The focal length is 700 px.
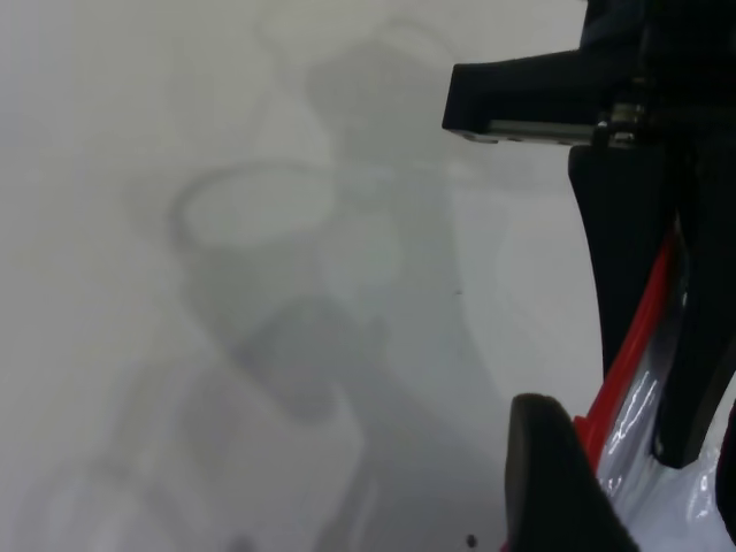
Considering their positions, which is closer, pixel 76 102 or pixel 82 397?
pixel 82 397

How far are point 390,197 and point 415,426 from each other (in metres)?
0.12

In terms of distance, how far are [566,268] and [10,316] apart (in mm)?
270

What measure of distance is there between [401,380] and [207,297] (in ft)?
0.30

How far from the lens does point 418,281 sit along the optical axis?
1.138 feet

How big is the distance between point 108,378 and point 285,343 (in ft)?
0.24

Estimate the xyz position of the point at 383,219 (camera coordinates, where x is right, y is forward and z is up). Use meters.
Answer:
(0.004, 0.359, 0.033)

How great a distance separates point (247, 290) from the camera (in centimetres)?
30.9

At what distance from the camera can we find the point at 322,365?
0.998 feet

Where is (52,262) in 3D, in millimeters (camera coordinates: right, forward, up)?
(-129, 283, 9)

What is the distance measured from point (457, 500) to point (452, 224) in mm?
146

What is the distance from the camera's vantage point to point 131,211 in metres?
0.31

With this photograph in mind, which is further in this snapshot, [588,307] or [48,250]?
[588,307]

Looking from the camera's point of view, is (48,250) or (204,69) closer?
(48,250)

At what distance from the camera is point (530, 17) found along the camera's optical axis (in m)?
0.50

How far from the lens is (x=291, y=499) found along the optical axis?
27.0 cm

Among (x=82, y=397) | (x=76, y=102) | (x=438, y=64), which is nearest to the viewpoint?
(x=82, y=397)

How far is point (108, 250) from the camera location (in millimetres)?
294

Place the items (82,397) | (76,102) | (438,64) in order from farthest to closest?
(438,64) → (76,102) → (82,397)

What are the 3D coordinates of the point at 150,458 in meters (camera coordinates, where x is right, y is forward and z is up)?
(-0.082, 0.258, -0.063)

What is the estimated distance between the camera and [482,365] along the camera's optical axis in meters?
0.34

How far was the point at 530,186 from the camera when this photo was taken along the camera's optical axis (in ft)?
1.35

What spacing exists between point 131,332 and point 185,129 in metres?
0.11
